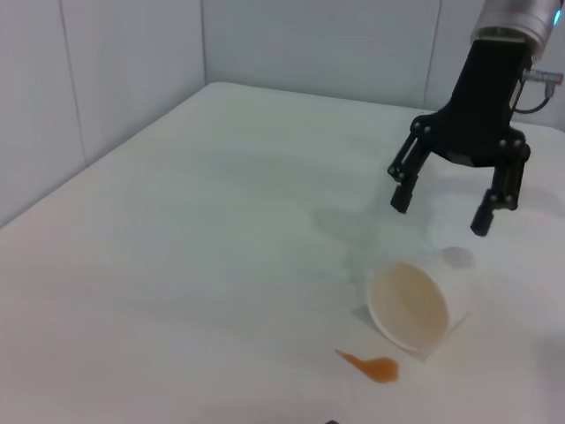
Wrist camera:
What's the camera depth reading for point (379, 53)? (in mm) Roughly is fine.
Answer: 874
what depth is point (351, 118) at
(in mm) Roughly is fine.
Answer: 843
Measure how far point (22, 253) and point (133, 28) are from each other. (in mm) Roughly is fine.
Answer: 351
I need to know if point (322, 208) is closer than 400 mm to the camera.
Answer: No.
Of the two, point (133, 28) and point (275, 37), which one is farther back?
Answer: point (275, 37)
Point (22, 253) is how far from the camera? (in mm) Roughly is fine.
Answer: 494
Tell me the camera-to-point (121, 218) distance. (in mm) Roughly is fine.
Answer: 554
